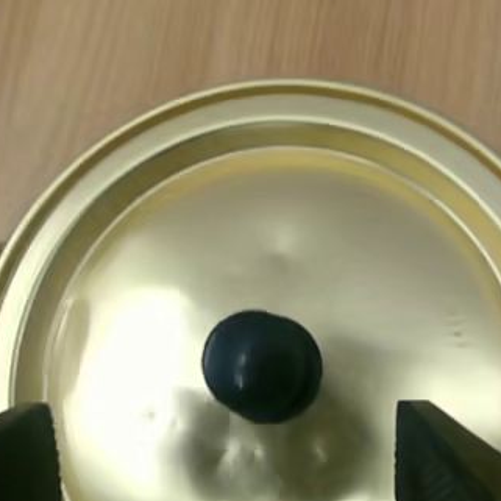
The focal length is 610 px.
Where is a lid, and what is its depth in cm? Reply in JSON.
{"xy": [330, 208], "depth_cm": 17.0}
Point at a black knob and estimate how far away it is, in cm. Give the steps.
Position in the image: (259, 356)
Edges: (203, 350), (318, 383)
Size in the image = sqrt((318 - 203)**2 + (383 - 350)**2) = 120 px
Actual size ~ 2.8 cm
Depth = focal length * actual size / size in the image = 610 * 2.8 / 120 = 14.2 cm
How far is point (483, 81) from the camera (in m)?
0.246
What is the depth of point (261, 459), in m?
0.156
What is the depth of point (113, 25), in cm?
26.8
